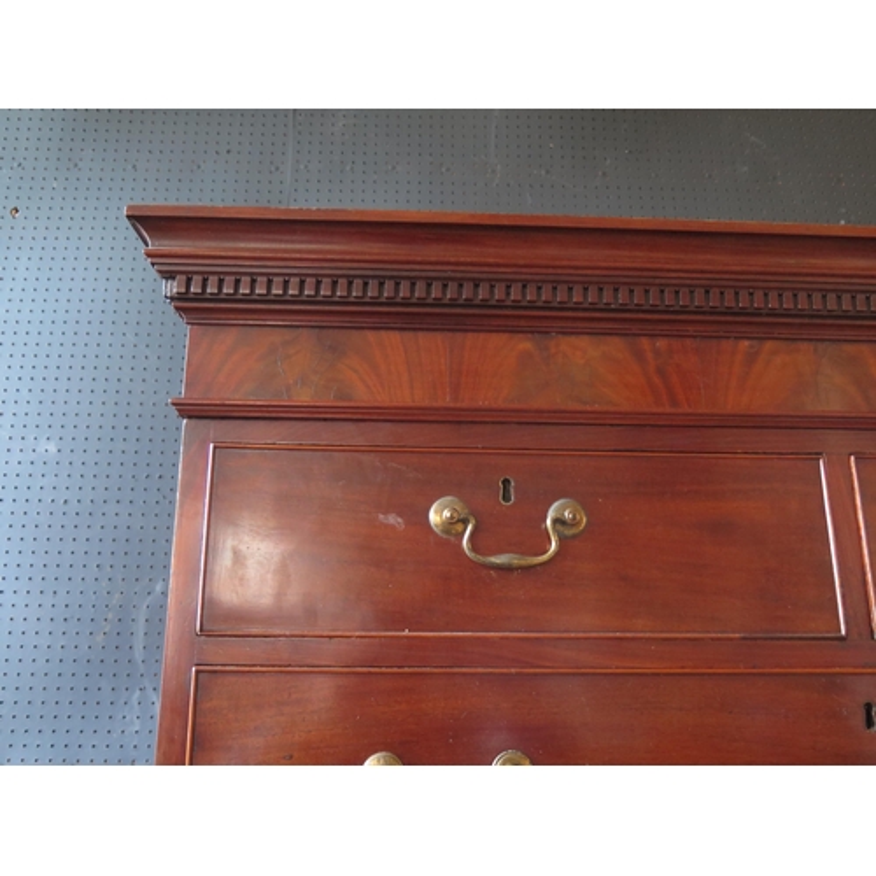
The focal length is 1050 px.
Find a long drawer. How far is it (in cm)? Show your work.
Pixel: (593, 580)
Edges: (204, 538), (829, 549)
Span in pixels = √((829 − 204)² + (549 − 538)²) = 625 px
Physical span ≈ 49.0 cm
Distance from the camera = focal length × physical span / span in pixels = 1050 × 49.0 / 625 = 82.3 cm
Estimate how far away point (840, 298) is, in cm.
86.9
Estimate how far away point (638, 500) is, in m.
0.838
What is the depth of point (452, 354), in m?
0.862
